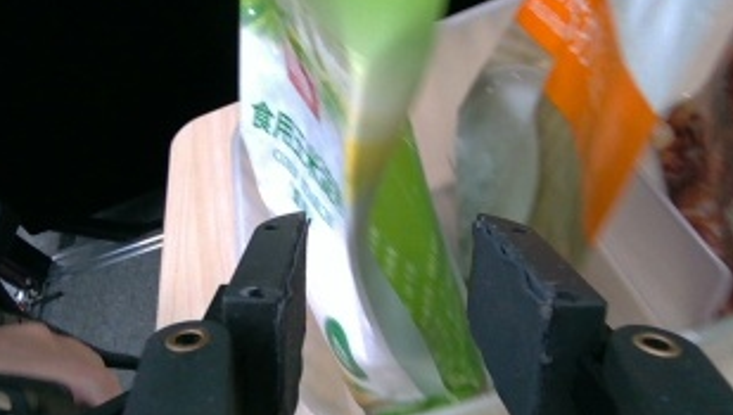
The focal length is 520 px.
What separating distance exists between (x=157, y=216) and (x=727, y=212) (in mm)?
1278

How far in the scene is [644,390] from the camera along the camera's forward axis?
6.2 cm

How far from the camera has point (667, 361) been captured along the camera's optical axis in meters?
0.068

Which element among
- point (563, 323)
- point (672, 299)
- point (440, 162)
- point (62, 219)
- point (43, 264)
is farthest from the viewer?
point (43, 264)

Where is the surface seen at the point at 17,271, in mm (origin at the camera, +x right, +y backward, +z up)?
(-828, -1172, -152)

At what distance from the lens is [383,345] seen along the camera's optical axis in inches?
6.43

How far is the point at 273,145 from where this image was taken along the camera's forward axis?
7.44 inches

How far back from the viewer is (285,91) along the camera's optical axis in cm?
17.5

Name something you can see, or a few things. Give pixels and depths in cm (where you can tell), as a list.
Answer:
- green-and-white pouch [375,252]: 15.5 cm
- orange-and-white pouch [598,110]

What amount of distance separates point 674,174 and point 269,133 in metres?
0.191

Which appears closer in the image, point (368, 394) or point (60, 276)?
point (368, 394)

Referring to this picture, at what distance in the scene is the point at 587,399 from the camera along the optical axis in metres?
0.074

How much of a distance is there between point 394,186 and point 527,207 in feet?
0.188

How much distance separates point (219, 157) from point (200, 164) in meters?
0.015

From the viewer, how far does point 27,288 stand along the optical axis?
120.1 cm

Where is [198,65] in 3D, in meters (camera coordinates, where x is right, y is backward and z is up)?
(-0.293, -0.884, 0.247)

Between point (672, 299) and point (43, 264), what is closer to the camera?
point (672, 299)

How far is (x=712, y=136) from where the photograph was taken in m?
0.222
